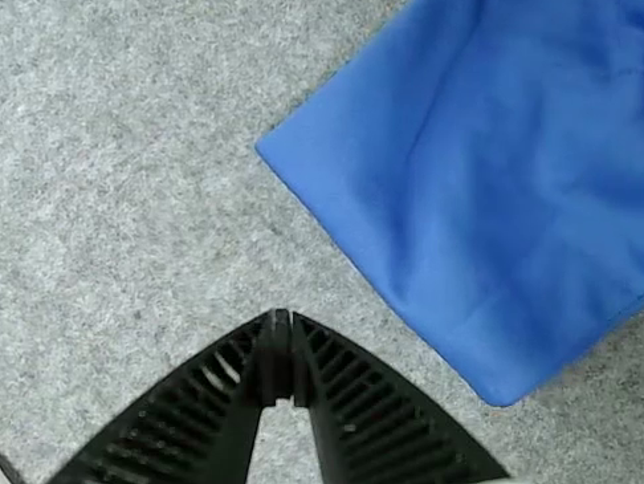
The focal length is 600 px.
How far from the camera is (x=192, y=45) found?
0.283m

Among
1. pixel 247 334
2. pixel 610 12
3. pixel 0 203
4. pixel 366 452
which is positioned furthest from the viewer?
pixel 0 203

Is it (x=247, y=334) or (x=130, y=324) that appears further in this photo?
(x=130, y=324)

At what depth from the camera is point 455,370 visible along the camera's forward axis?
10.62 inches

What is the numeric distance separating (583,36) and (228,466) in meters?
0.232

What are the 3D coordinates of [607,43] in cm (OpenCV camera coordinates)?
(11.8, -8.2, 25.1)

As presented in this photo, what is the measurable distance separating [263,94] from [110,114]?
0.077m

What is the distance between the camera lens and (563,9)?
0.830 feet

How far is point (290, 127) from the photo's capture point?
0.898 feet

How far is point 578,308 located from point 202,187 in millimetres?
176

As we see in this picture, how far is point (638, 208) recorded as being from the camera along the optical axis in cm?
25.2

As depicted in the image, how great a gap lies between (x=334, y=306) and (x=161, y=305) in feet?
0.281

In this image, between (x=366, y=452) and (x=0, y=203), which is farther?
(x=0, y=203)

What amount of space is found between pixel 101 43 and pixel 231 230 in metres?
0.111

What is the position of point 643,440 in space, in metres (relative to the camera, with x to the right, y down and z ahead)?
(0.137, 0.085, 0.264)

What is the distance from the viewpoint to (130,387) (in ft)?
0.987

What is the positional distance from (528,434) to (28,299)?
25.2cm

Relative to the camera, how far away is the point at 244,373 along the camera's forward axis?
0.364 feet

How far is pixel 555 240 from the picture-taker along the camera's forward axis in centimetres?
25.9

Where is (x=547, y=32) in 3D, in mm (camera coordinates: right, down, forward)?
(95, -88, 254)

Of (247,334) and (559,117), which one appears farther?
(559,117)

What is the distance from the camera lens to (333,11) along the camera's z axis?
0.270m

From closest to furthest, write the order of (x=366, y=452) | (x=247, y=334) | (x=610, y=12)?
(x=366, y=452), (x=247, y=334), (x=610, y=12)
